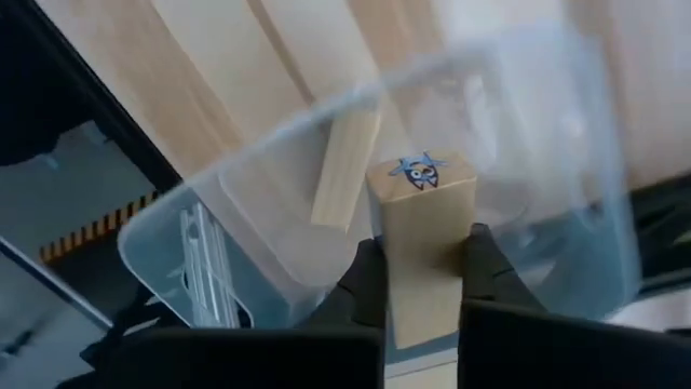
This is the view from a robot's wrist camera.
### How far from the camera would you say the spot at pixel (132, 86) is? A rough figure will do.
20 centimeters

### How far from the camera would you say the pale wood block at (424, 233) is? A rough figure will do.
9 centimeters

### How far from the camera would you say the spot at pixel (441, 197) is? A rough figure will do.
9 centimeters

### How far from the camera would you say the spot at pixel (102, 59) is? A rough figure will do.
19 centimeters

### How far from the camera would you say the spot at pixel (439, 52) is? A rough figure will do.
18 centimeters

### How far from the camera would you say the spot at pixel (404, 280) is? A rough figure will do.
10 centimeters

